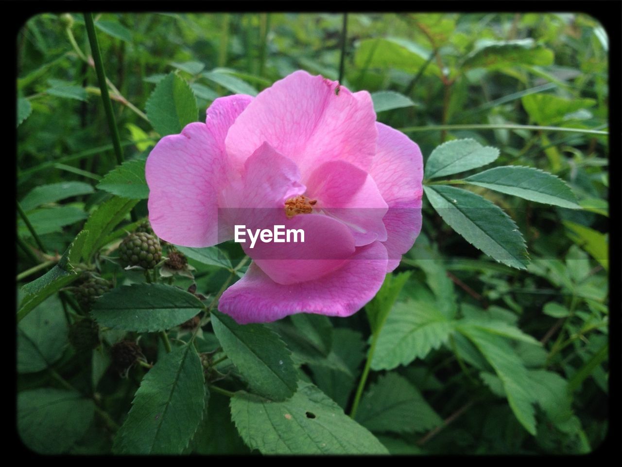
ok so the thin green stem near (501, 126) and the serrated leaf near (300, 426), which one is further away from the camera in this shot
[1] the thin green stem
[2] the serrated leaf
[1]
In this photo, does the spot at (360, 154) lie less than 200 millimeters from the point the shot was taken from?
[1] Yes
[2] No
[1]
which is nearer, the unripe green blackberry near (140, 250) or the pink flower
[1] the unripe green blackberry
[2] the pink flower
[2]
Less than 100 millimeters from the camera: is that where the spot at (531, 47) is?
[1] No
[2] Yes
[1]
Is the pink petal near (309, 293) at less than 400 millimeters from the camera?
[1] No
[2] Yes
[2]
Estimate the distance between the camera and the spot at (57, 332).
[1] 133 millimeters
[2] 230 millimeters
[2]
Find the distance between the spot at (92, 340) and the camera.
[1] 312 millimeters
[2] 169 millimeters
[2]
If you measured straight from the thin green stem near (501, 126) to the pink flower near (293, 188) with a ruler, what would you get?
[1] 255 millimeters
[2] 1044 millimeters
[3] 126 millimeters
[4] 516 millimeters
[3]
